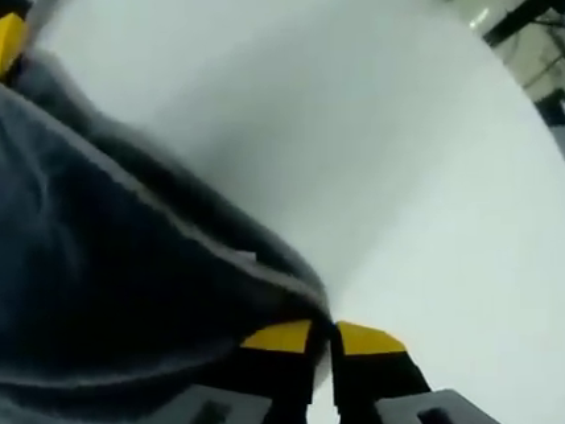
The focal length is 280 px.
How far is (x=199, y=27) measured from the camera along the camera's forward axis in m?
0.165

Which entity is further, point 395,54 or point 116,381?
point 395,54

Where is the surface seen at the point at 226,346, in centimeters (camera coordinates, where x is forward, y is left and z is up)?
(12.2, 2.8, -6.4)

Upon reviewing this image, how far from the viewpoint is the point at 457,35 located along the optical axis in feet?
0.697

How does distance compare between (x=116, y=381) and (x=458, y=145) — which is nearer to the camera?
(x=116, y=381)

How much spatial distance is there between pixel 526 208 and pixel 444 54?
17.3cm

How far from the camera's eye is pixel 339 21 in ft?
0.608

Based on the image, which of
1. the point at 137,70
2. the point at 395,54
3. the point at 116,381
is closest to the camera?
the point at 116,381

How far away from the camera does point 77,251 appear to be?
120mm

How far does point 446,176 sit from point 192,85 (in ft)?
0.629

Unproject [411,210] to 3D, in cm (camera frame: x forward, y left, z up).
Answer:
(17.6, -8.6, 0.0)

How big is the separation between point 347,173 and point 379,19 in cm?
15.2

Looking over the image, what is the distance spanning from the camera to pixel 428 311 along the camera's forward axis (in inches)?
6.70

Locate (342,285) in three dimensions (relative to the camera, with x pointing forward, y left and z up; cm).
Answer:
(16.2, -3.5, -4.5)

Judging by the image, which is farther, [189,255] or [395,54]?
[395,54]

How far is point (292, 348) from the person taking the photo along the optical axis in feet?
0.288

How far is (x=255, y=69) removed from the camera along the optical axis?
0.168 m

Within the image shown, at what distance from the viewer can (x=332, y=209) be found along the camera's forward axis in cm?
16.7

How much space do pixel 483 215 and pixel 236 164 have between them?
0.641ft

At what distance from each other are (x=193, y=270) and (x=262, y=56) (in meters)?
0.142

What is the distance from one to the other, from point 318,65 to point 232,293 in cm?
15.6

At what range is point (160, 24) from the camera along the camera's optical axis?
0.160 metres

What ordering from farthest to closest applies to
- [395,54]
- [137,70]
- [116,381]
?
[395,54]
[137,70]
[116,381]
